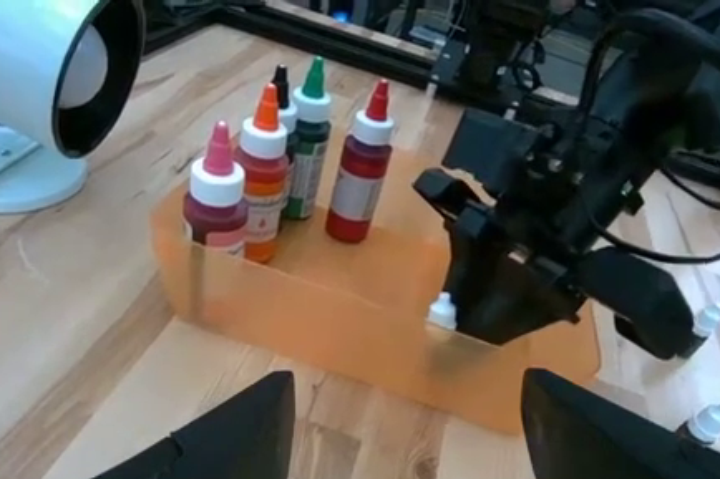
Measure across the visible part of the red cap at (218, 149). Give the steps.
Real size ≈ 2.5 cm
Edge pixels: (218, 121), (218, 174)
Size in the image = 174 − 121 = 53 px
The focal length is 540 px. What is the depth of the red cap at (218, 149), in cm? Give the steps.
Distance = focal length × real size ÷ size in the image = 540 × 2.5 ÷ 53 = 25.5 cm
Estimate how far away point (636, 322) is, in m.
0.24
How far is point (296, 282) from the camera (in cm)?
27.7
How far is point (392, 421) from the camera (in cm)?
30.4
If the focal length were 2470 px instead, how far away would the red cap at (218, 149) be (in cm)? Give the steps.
Distance = focal length × real size ÷ size in the image = 2470 × 2.5 ÷ 53 = 116.5 cm
